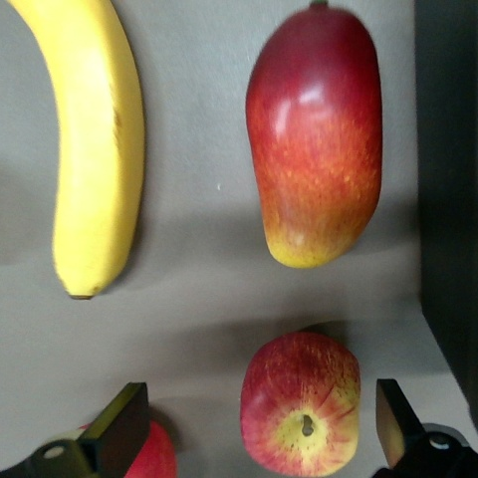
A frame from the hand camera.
Operator: Figure out the distance from the fingertips to the apple at (302,380). Answer in cm. Just the number.
Robot: 3.3
Operator: In image space from the wrist cam, does the gripper go up or down toward the yellow banana at (79,34)?
Robot: up
Operator: Work out how far left or right the yellow banana at (79,34) is from the claw. Answer in cm. Just the number. Positive means left.
Robot: +8.2
Operator: How far should I advance the hand so its fingertips are level with the yellow banana at (79,34)? Answer in cm. Just the number.
Robot: 1.8
